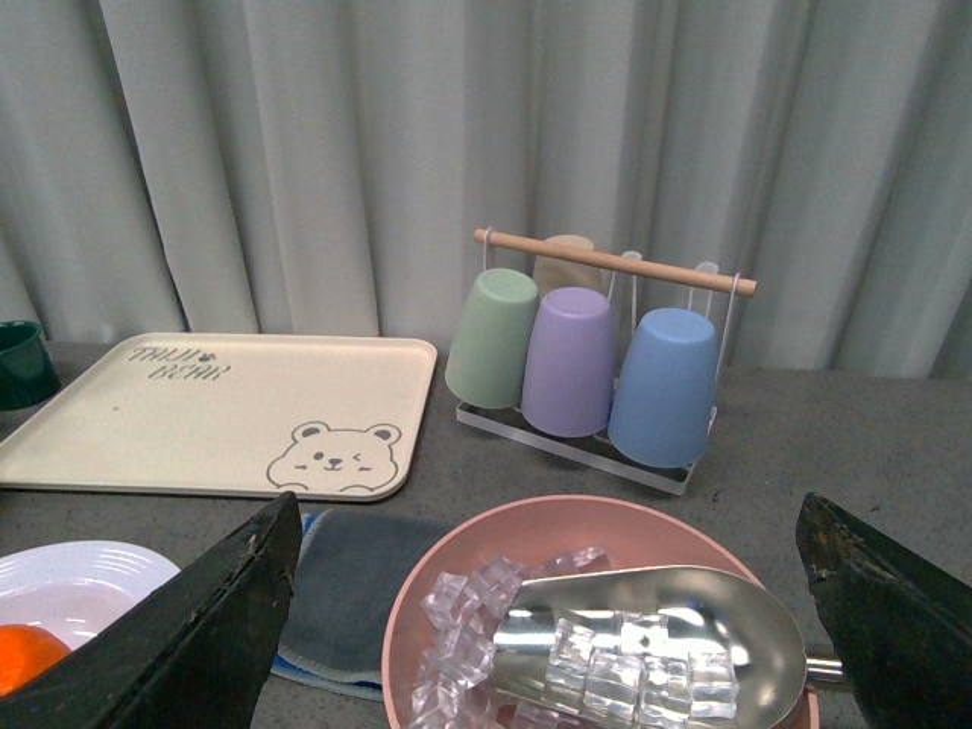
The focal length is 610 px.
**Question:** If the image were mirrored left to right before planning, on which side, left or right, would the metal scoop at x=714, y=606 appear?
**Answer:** left

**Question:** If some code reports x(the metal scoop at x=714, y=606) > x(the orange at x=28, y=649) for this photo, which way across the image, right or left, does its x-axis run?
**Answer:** right

